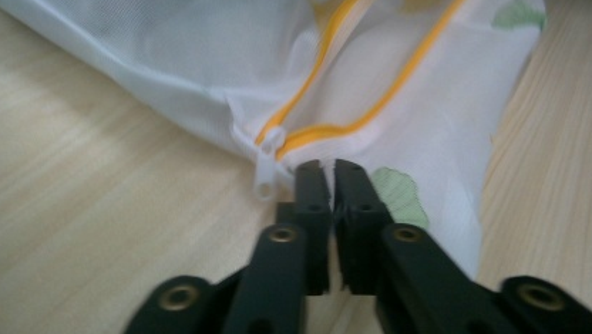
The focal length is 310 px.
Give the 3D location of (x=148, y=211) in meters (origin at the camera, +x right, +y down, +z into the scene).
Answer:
(-0.062, 0.018, 0.129)

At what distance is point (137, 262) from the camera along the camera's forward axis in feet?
0.387

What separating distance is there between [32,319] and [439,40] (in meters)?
0.226

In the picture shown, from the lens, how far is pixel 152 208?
0.130 meters

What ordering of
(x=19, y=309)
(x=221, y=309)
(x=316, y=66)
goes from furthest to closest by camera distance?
1. (x=316, y=66)
2. (x=19, y=309)
3. (x=221, y=309)

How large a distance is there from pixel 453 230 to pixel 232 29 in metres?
0.134

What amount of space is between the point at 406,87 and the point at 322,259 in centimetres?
11.8

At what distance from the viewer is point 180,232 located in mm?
125

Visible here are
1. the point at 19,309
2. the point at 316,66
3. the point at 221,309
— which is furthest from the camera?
the point at 316,66

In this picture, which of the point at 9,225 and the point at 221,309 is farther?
the point at 9,225

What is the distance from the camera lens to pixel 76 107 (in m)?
0.156

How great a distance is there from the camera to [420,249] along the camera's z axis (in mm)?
65

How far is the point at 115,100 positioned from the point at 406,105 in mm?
150

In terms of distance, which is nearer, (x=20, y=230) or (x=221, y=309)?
(x=221, y=309)

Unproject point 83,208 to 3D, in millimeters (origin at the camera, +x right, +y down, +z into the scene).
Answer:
(-88, 17, 128)

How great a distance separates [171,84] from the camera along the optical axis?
119mm

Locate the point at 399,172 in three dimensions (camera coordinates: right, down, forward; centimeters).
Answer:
(4.1, 0.2, 12.4)

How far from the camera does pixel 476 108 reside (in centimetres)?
16.3

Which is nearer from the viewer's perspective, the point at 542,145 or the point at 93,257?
the point at 93,257

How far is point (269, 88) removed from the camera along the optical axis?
141mm

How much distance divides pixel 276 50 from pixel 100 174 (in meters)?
0.100

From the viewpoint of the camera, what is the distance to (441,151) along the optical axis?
0.136 m

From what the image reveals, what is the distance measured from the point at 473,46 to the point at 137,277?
0.208 meters
